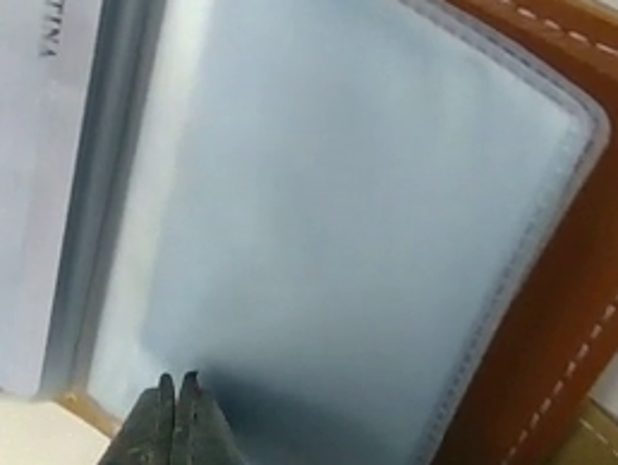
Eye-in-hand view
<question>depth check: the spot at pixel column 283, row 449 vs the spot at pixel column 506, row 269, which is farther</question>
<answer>The spot at pixel column 283, row 449 is more distant.</answer>
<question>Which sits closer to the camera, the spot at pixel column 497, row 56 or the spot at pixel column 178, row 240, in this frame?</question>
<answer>The closer one is the spot at pixel column 497, row 56.</answer>
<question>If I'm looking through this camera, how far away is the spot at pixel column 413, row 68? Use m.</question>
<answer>I'd say 0.109 m.</answer>
